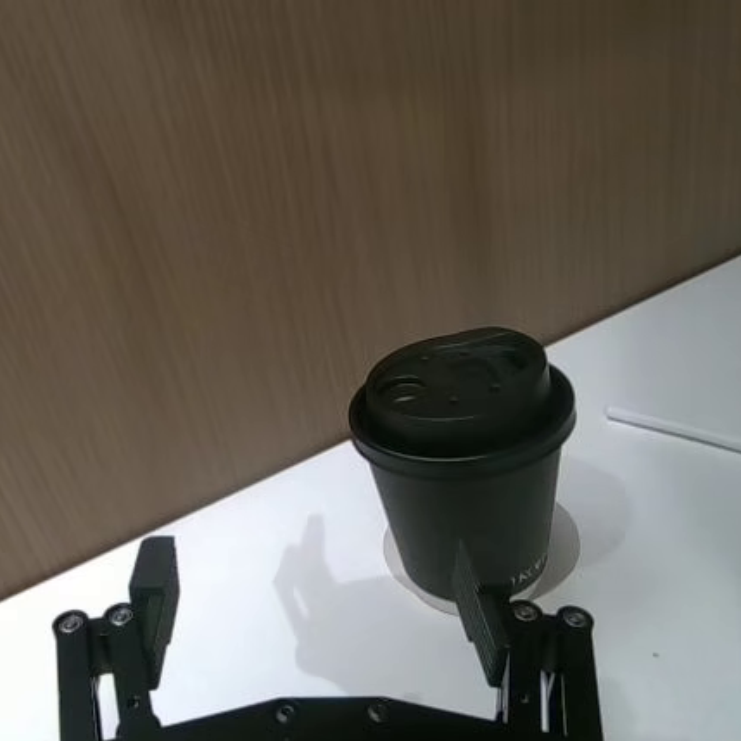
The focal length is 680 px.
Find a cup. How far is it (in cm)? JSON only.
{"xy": [460, 418], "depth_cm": 24.4}
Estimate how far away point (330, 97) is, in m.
0.361
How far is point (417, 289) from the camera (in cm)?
43.4
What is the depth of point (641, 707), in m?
0.247
